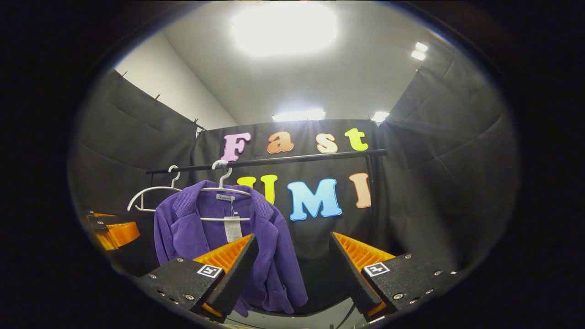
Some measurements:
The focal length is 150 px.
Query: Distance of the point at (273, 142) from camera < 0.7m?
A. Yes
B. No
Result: B. No
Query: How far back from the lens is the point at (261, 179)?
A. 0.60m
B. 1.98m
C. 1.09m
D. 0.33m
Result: C. 1.09m
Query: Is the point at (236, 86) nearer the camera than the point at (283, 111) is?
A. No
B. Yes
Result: B. Yes
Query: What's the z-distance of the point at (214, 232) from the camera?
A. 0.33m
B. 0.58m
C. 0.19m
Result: A. 0.33m
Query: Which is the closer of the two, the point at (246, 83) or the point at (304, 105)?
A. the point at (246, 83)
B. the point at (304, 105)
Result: A. the point at (246, 83)
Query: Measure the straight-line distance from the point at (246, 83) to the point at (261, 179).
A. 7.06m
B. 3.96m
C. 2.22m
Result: C. 2.22m
